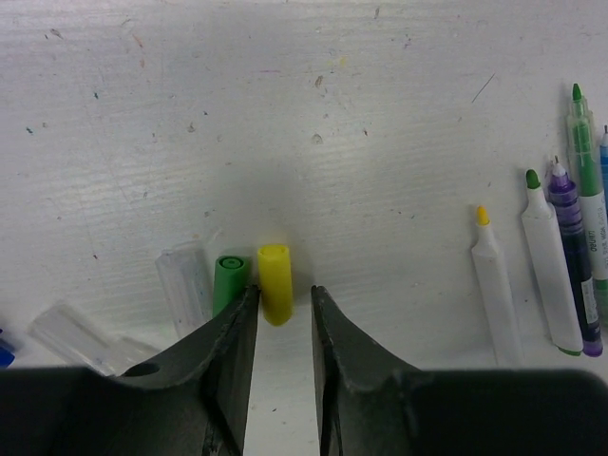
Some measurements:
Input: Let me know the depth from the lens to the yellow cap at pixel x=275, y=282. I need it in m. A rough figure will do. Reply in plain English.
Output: The yellow cap at pixel x=275, y=282 lies at roughly 0.14 m from the camera.
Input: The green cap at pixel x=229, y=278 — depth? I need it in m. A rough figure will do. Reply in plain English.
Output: The distance from the camera to the green cap at pixel x=229, y=278 is 0.14 m.
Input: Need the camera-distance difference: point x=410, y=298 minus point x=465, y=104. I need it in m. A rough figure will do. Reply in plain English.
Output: The camera's distance to point x=410, y=298 is greater than its distance to point x=465, y=104 by 0.04 m.
